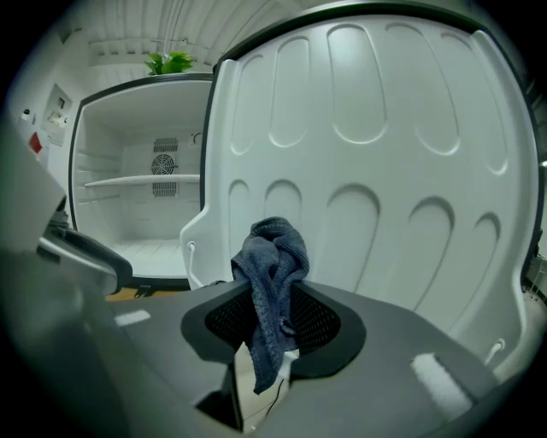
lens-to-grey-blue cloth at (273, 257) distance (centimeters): 9.6
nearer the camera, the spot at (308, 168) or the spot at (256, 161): spot at (308, 168)
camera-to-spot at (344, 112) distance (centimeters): 7.7
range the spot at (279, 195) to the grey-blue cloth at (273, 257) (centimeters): 5.6
